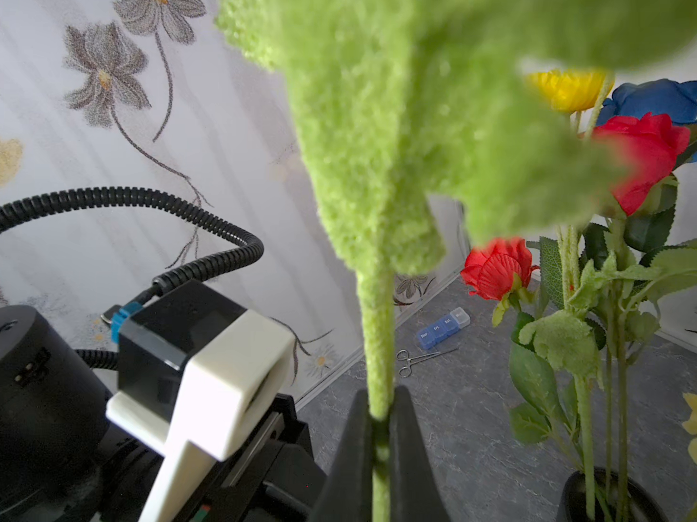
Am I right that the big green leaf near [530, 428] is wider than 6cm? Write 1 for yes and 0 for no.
0
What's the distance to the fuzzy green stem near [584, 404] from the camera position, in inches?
9.6in or so.
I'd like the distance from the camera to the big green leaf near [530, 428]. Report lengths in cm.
28.0cm from the camera.
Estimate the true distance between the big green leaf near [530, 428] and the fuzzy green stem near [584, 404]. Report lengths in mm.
roughly 58mm
